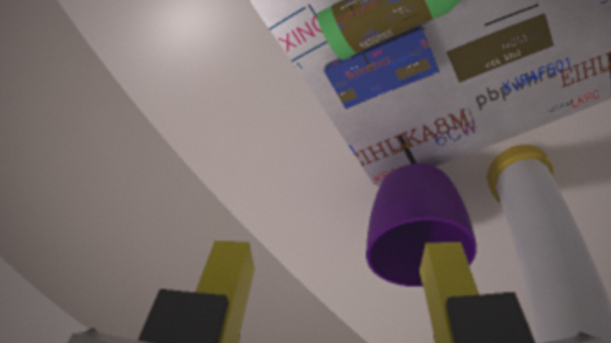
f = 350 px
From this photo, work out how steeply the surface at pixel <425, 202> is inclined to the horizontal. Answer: around 88°
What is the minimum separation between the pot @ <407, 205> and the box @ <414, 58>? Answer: around 10.3cm
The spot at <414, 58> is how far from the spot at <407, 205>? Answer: around 15.0cm
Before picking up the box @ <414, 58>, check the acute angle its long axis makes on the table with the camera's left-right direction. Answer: around 31°
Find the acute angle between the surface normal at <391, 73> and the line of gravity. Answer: around 0°
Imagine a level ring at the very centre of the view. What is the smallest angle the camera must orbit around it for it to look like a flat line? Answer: around 50°
